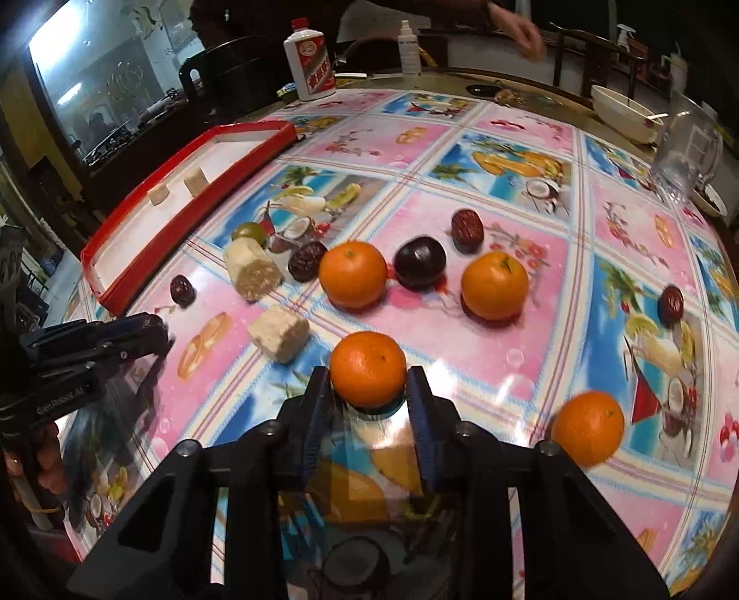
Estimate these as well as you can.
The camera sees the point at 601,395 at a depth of 3 inches.
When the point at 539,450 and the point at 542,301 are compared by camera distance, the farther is the point at 542,301.
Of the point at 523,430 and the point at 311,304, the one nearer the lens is the point at 523,430.
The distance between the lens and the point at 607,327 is 5 inches.
